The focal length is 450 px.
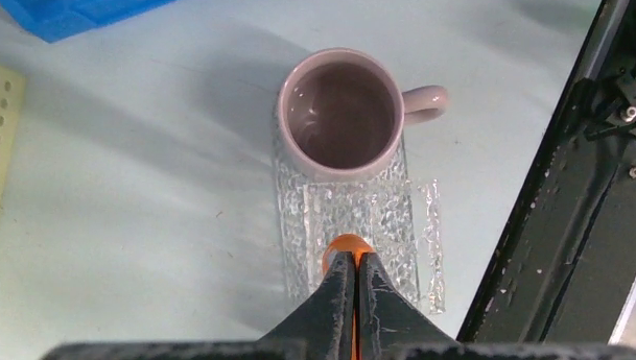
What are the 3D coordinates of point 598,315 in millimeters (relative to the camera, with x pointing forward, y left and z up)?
(384, -260, -126)

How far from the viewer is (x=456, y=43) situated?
0.412 metres

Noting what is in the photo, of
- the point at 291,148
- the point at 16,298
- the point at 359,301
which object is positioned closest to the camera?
the point at 359,301

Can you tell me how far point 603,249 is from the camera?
388 mm

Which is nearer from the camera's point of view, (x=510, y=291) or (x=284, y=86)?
(x=284, y=86)

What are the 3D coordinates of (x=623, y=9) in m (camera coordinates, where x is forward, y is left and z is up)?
(0.399, -0.287, 0.160)

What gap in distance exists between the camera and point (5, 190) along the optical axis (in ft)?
1.391

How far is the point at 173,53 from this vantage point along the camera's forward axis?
42.5 centimetres

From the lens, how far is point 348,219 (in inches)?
15.79

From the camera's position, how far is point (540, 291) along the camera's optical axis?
39.1 cm

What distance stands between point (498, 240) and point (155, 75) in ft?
1.137

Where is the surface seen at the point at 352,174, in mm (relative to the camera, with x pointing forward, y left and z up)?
(322, -25, 3)

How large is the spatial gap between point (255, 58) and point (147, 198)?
0.158 m

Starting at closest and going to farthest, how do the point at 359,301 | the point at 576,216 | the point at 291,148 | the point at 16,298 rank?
the point at 359,301, the point at 291,148, the point at 576,216, the point at 16,298

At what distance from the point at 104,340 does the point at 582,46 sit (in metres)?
0.515

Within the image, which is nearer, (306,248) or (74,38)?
(306,248)

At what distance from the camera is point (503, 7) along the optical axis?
16.20 inches

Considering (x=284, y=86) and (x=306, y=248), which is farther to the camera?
(x=306, y=248)

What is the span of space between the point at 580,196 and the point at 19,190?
507 millimetres

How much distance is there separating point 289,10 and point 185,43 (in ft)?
0.323

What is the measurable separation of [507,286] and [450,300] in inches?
2.12

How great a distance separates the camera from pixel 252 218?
41.2 centimetres

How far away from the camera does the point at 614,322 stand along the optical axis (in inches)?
15.05
